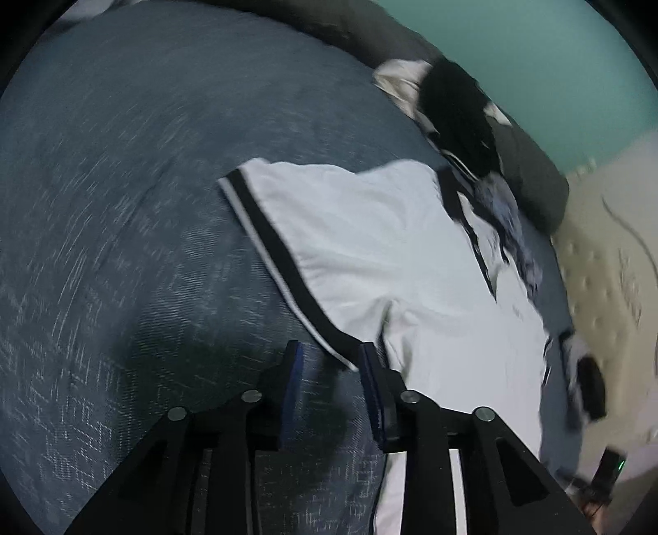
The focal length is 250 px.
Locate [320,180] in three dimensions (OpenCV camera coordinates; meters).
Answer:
(-0.008, -0.088, 0.212)

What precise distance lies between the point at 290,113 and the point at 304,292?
22.6 cm

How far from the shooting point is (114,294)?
0.335ft

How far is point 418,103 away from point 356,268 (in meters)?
0.548

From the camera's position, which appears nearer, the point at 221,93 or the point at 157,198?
the point at 157,198

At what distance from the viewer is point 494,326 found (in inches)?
11.79

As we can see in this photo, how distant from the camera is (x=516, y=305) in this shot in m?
0.391

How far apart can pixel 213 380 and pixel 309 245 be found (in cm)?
10.7

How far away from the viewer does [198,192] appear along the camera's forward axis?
0.154m

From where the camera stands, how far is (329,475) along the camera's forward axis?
12.7cm

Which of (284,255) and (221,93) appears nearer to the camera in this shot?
(284,255)

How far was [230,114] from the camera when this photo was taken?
203mm

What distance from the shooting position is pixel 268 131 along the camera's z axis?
8.67 inches

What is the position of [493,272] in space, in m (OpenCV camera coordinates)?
(0.279, -0.014, 0.366)

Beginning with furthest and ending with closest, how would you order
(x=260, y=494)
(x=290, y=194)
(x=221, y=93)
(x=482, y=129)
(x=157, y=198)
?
1. (x=482, y=129)
2. (x=221, y=93)
3. (x=290, y=194)
4. (x=157, y=198)
5. (x=260, y=494)

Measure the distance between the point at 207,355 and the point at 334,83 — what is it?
18.60 inches

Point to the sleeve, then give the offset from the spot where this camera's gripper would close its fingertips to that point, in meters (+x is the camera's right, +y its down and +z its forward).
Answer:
(288, 247), offset (-0.026, -0.056, 0.035)

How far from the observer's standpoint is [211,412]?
0.225 feet
